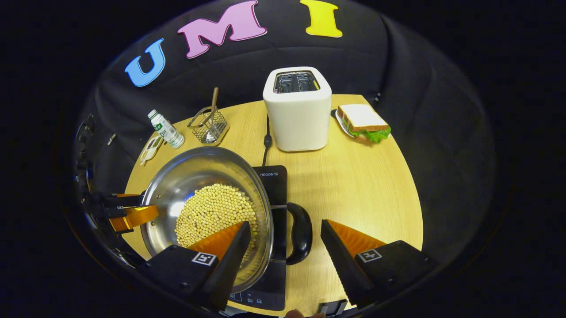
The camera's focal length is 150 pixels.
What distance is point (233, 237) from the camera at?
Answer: About 10.5 centimeters
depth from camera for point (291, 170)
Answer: About 30.9 centimeters
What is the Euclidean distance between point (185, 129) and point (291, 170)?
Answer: About 56.0 centimeters
